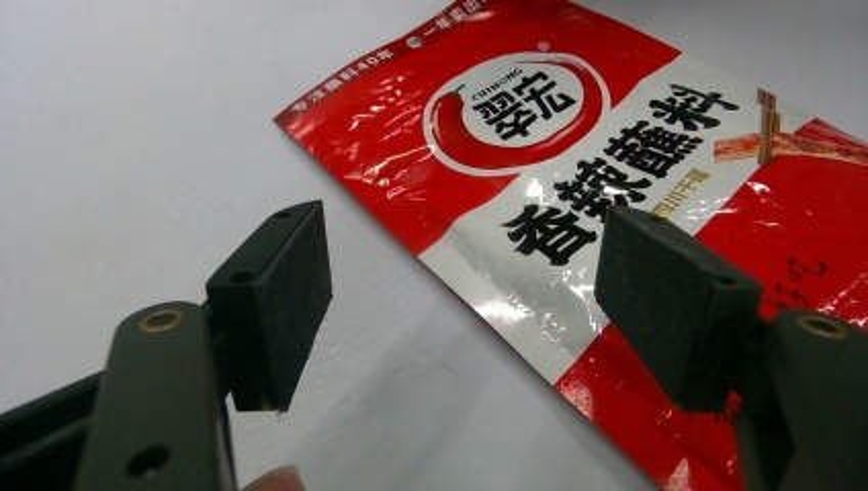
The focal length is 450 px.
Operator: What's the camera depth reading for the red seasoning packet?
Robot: 173 mm
